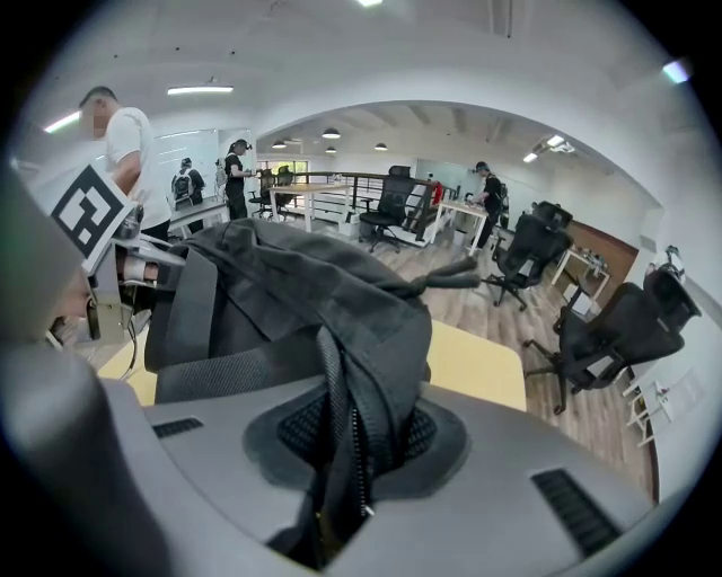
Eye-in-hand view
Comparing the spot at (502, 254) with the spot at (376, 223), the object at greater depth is the spot at (376, 223).
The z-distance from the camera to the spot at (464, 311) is 1.5 m.
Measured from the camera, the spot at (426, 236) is 2.8 m away.
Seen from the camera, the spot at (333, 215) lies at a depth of 3.4 m.
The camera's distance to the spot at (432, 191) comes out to 2.3 m.
